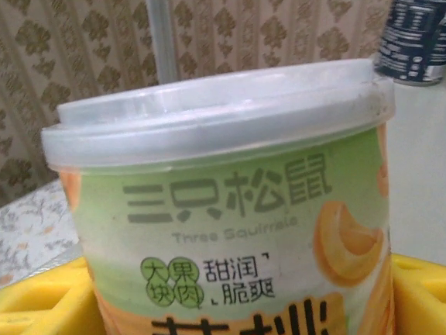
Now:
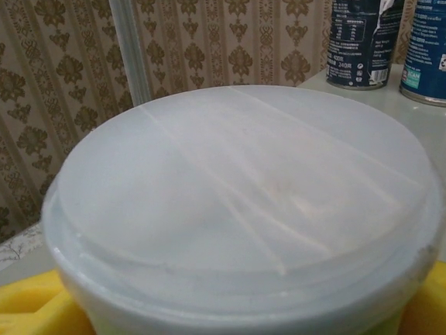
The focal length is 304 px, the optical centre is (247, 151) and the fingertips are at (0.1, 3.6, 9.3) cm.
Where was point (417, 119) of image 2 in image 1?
out of view
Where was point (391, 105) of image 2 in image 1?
[442, 105]
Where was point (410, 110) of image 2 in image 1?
out of view
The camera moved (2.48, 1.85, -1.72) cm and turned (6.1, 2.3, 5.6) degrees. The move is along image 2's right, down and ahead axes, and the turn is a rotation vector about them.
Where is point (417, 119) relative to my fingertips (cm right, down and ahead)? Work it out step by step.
Match in image 1: out of view, so can't triangulate
Depth by eye ≈ 26.8 cm
Right of the camera ≈ 15.2 cm
Down from the camera ≈ -2.8 cm
Offset = (right, down, depth) − fingertips = (15.2, -2.8, 26.8) − (0.1, 3.6, 9.3) = (15.1, -6.4, 17.5) cm
Between the fingers? no
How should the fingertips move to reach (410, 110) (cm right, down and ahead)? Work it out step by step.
Match in image 1: out of view, so can't triangulate
Depth by eye ≈ 28.7 cm
Right of the camera ≈ 15.6 cm
Down from the camera ≈ -3.9 cm
Offset = (right, down, depth) − fingertips = (15.6, -3.9, 28.7) − (0.1, 3.6, 9.3) = (15.5, -7.5, 19.4) cm
Between the fingers? no
